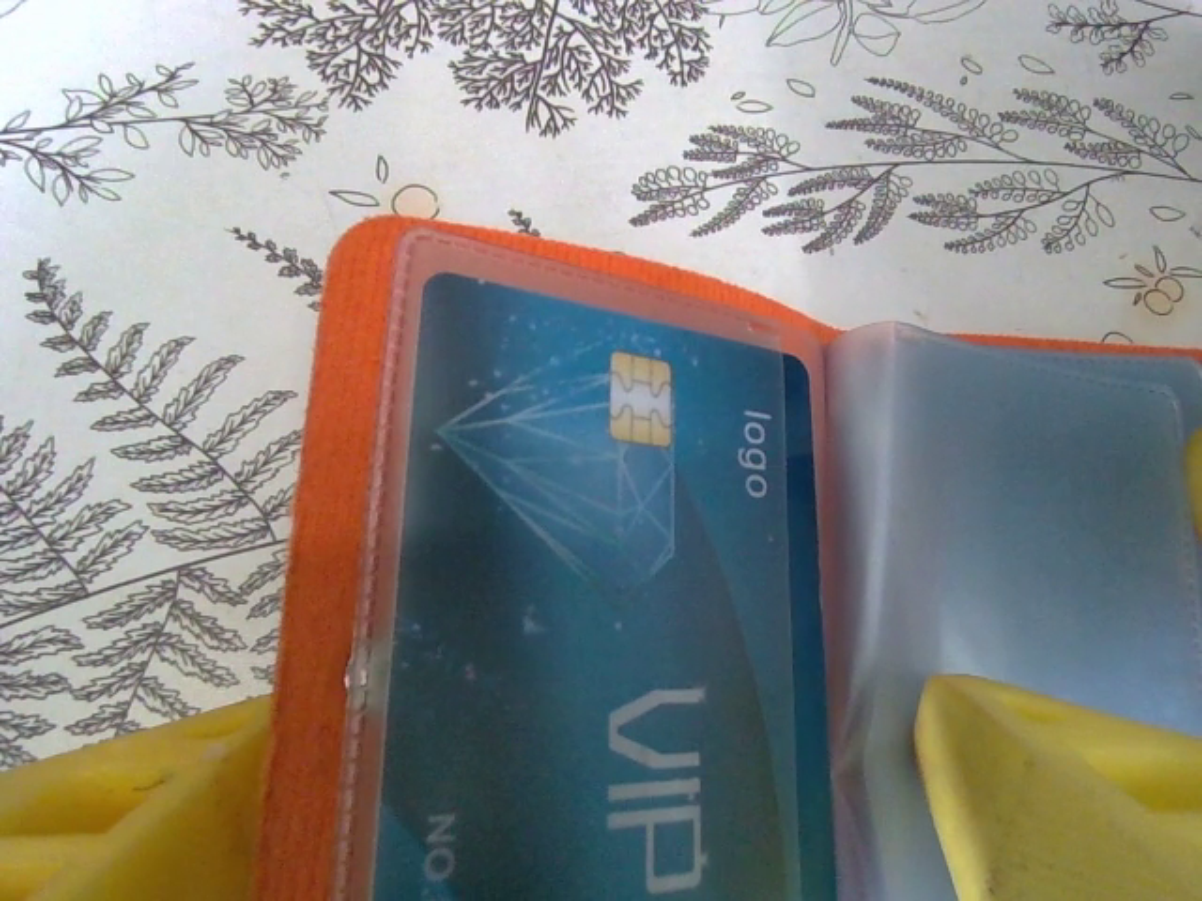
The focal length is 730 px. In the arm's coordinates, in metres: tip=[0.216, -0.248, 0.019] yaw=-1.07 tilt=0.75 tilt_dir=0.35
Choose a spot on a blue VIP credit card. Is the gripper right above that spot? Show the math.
Blue VIP credit card: pixel (566, 622)
Spot straight below the gripper: (621, 719)
Gap right in the picture ≈ -0.008 m
Gap up in the picture ≈ 0.011 m
Picture right, in the arm's axes = (cos(yaw), sin(yaw)) = (cos(-1.07), sin(-1.07)) = (0.480, -0.877)
Picture up, in the arm's axes = (-sin(yaw), cos(yaw)) = (0.877, 0.480)
Move = gap right * picture right + gap up * picture up = -0.008 * (0.480, -0.877) + 0.011 * (0.877, 0.480) = (0.006, 0.012) m
Target = tip + move = (0.216, -0.248) + (0.006, 0.012) = (0.222, -0.236) m
Length of the move = sqrt(0.006^2 + 0.012^2) = 0.013 m
Lined up (within 0.02 m)? 0.013 < 0.02, so yes
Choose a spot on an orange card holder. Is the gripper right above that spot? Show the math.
Orange card holder: pixel (322, 488)
Spot straight below the gripper: (621, 719)
Gap right in the picture ≈ -0.033 m
Gap up in the picture ≈ 0.024 m
Picture right, in the arm's axes = (cos(yaw), sin(yaw)) = (cos(-1.07), sin(-1.07)) = (0.480, -0.877)
Picture up, in the arm's axes = (-sin(yaw), cos(yaw)) = (0.877, 0.480)
Move = gap right * picture right + gap up * picture up = -0.033 * (0.480, -0.877) + 0.024 * (0.877, 0.480) = (0.005, 0.040) m
Target = tip + move = (0.216, -0.248) + (0.005, 0.040) = (0.221, -0.208) m
Length of the move = sqrt(0.005^2 + 0.040^2) = 0.040 m
Lined up (within 0.02 m)? 0.040 >= 0.02, so no
